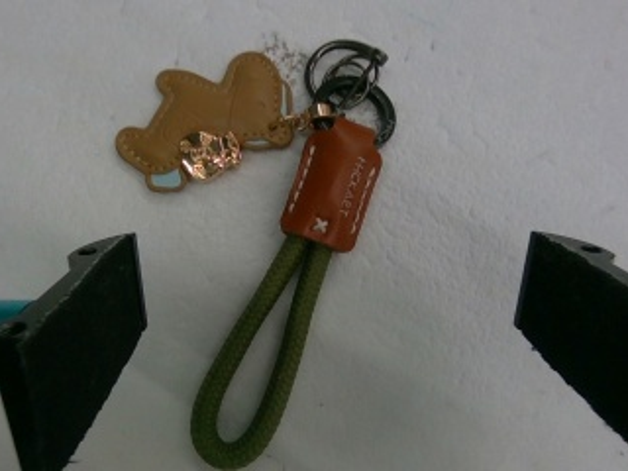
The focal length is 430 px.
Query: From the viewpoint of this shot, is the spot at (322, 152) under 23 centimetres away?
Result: yes
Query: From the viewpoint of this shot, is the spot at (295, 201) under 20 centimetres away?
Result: yes
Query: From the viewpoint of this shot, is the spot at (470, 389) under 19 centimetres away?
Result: yes
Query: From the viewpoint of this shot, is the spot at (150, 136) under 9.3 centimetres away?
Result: no
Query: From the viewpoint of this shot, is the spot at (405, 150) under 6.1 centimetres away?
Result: no
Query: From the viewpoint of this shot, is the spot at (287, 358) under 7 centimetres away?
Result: no
